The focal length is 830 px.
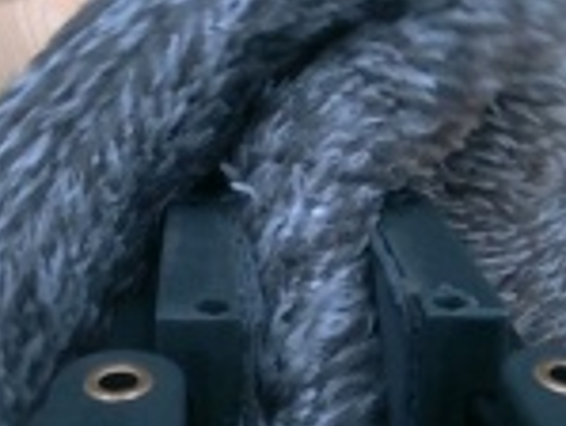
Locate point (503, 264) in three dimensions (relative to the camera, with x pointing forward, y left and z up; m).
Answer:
(0.107, -0.028, -0.006)

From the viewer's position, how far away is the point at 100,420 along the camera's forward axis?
0.063 meters

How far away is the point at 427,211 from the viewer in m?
0.091

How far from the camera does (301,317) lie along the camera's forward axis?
8.4cm

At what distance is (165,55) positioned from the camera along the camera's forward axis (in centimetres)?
8.6

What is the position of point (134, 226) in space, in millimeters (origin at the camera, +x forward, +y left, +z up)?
(86, 16, -1)

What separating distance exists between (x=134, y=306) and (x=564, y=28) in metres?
0.058

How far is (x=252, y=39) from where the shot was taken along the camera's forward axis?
0.088 metres

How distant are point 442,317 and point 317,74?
32 mm

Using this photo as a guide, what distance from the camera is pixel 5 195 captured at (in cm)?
8.3

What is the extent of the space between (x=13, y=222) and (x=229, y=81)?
0.089ft

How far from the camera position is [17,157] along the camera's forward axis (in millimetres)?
84

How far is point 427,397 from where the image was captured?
0.247ft

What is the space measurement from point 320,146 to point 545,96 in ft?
0.097

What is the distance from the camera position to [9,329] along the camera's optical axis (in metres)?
0.080

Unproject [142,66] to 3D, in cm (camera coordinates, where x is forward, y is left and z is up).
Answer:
(8.6, 1.5, 1.5)

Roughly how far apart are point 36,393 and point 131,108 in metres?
0.030

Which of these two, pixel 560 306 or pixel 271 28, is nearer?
pixel 271 28

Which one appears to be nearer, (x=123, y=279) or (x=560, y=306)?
(x=123, y=279)
